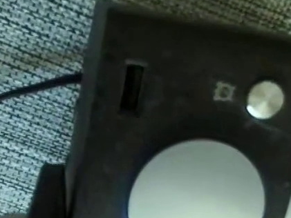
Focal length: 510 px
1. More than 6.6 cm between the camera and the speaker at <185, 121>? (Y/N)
Y
